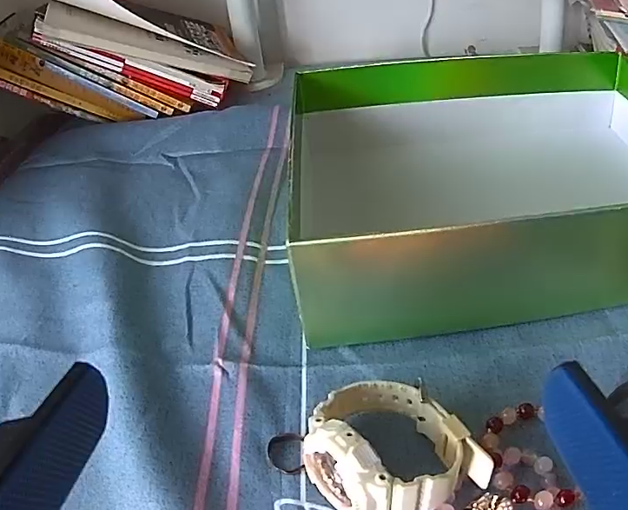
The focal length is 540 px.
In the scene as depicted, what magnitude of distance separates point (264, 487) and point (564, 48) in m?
0.55

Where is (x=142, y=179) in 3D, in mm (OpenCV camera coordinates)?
(-147, -63, 438)

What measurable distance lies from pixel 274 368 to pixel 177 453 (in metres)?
0.07

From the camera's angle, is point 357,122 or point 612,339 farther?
point 357,122

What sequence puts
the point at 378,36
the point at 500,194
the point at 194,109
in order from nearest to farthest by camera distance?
the point at 500,194, the point at 194,109, the point at 378,36

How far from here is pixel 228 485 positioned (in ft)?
0.73

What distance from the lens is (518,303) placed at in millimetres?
258

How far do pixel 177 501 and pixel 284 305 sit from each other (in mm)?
131

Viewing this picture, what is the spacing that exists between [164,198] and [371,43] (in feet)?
1.15

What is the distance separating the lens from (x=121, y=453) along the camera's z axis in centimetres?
23.8

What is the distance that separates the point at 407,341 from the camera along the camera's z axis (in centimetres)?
27.6

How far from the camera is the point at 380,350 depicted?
0.898 ft

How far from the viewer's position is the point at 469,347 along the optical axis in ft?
0.87

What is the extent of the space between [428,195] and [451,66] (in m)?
0.10

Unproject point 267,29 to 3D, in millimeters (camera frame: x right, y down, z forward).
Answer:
(-57, -273, 607)

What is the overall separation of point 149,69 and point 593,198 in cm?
41.5

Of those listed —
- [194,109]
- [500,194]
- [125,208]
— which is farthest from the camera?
[194,109]

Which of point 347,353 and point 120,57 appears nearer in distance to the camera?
point 347,353

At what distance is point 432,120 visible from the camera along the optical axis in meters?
0.41

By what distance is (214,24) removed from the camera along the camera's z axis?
0.60 m

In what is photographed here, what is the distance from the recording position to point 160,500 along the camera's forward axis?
217 mm

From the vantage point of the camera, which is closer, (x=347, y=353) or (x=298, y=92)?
(x=347, y=353)

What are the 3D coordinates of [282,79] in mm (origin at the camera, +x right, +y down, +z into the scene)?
(-37, -202, 593)
